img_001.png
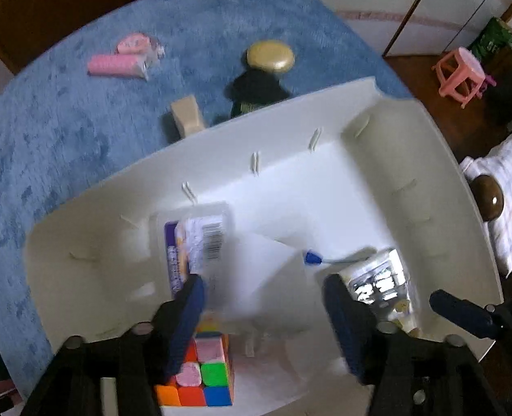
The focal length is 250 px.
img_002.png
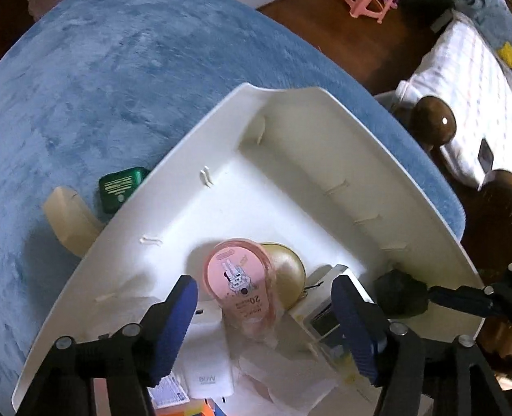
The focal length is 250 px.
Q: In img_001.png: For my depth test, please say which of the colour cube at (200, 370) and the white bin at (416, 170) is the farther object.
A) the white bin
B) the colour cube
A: A)
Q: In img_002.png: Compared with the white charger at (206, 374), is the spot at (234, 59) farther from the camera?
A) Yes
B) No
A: A)
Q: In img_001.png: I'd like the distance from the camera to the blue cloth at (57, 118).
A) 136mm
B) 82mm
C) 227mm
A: C)
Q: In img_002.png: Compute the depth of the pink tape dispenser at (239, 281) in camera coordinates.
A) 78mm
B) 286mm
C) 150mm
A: C)
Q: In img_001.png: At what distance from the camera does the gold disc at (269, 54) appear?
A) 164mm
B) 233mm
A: B)
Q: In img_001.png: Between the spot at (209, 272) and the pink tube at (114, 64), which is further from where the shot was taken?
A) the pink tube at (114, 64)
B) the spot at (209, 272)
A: A)
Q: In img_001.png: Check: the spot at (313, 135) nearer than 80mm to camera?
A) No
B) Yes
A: A)
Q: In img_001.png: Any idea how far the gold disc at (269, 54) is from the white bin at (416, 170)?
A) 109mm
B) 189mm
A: B)
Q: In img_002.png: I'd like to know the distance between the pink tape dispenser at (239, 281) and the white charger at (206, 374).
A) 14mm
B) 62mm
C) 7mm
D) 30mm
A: B)
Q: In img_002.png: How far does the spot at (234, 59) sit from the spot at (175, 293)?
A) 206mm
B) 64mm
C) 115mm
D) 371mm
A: A)
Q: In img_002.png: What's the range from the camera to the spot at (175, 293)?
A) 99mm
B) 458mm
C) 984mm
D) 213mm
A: A)
